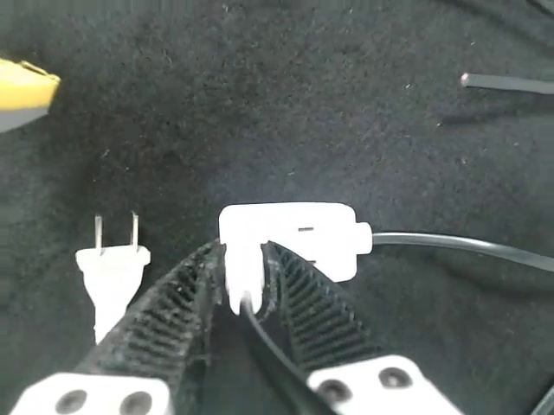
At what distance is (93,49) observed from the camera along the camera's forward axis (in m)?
0.15

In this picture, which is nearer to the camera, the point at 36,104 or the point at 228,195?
the point at 36,104

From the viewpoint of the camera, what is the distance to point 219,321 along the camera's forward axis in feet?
0.52

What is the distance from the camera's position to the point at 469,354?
0.541 feet

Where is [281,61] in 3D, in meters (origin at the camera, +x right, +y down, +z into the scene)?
(0.004, -0.055, 0.156)

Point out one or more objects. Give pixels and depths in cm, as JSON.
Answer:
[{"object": "white plug", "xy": [244, 278], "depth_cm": 12.5}]

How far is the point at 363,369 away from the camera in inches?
3.10

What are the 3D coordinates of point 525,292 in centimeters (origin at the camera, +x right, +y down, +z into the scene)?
(10.6, 3.8, 16.5)

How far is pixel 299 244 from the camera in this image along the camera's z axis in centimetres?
14.3

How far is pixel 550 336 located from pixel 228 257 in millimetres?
144

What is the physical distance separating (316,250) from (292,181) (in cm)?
3.1

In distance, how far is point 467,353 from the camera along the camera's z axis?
165 millimetres

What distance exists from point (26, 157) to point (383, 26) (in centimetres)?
14.9

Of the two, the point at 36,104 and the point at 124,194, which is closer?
the point at 36,104

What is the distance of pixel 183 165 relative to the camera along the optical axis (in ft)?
0.51

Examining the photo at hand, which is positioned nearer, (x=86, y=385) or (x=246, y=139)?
(x=86, y=385)

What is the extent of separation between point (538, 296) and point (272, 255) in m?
0.12

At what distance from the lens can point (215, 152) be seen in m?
0.16
